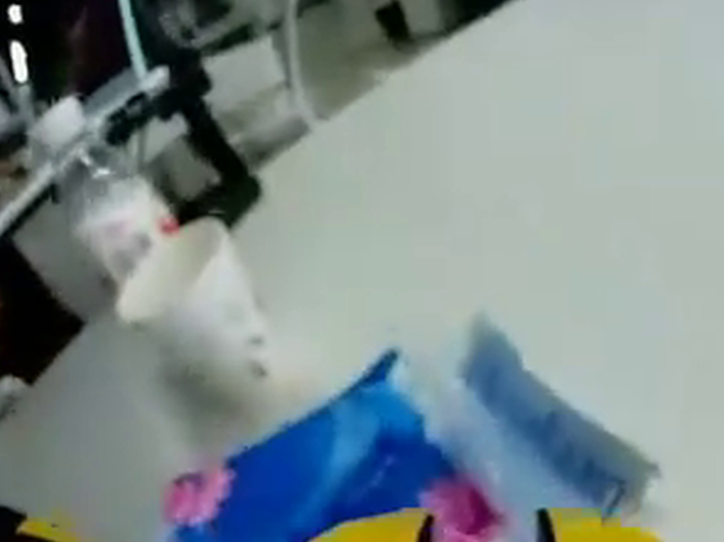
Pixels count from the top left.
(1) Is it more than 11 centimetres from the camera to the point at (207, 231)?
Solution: Yes.
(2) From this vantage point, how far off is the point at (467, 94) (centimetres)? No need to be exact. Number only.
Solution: 47
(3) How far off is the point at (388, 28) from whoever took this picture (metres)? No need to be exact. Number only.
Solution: 3.80
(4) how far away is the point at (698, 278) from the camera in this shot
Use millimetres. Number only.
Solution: 189
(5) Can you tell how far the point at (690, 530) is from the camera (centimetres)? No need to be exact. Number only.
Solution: 12
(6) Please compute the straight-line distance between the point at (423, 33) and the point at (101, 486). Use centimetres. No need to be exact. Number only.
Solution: 399
